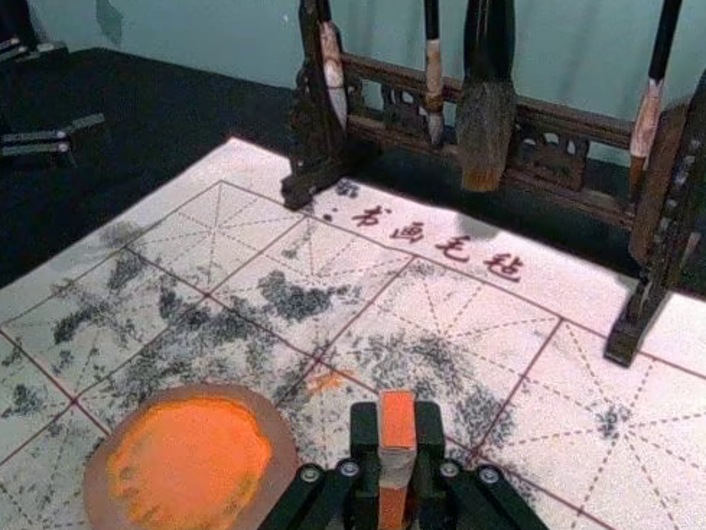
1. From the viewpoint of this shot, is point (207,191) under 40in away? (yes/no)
Yes.
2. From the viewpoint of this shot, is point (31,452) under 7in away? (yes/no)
No.
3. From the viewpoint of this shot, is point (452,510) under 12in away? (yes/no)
Yes.
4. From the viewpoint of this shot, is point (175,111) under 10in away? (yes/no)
No.
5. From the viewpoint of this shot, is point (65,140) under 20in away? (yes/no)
Yes.
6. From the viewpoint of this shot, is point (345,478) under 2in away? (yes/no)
No.
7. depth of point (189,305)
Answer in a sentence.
The camera is 14.7in from point (189,305).
